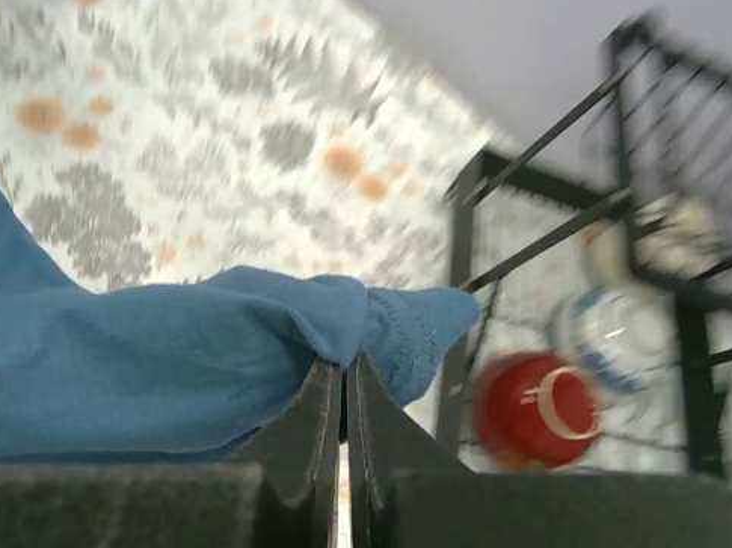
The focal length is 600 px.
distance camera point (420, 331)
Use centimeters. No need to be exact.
Approximately 15 cm.

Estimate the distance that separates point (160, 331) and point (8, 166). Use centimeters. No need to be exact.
Roughly 44 cm.

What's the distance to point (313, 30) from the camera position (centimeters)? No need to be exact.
It's 68 cm away.

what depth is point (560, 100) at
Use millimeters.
I'd say 651 mm.

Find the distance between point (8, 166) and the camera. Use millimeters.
Looks like 511 mm.

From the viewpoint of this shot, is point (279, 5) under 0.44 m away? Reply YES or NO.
NO

